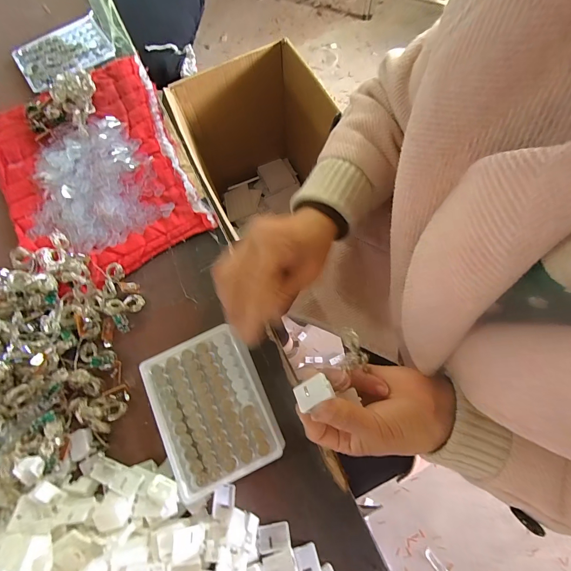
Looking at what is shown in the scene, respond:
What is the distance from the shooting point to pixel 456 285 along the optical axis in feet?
0.635

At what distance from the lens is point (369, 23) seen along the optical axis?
4.703 ft

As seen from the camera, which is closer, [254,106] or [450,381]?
[450,381]

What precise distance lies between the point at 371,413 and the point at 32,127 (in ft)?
1.713

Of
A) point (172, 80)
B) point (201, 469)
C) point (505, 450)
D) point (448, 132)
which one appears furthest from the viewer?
point (172, 80)

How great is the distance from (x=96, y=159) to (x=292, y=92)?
69.4cm

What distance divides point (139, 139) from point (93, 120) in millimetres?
80

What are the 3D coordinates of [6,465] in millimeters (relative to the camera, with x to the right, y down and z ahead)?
(-253, 162, 288)

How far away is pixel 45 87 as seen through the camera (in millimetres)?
437

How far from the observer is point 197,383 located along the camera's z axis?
11.97 inches

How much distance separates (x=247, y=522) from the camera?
0.285 metres

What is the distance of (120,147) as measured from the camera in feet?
1.314

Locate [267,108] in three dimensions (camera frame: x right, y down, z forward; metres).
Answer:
(-0.054, -0.525, 0.918)

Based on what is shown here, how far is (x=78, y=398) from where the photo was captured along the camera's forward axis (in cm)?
32.2

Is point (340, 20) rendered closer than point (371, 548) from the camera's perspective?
No

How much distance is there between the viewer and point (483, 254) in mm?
175

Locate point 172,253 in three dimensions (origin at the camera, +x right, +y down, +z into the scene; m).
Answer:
(-0.135, -0.039, 0.373)

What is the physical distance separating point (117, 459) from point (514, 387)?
34.5 cm

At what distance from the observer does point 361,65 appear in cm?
140.8

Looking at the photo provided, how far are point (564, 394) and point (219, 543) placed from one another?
278mm

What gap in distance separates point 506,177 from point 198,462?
0.309 metres

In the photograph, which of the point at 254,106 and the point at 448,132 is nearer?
the point at 448,132

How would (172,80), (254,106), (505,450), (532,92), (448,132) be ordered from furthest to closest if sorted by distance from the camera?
(254,106) > (172,80) > (505,450) > (448,132) > (532,92)
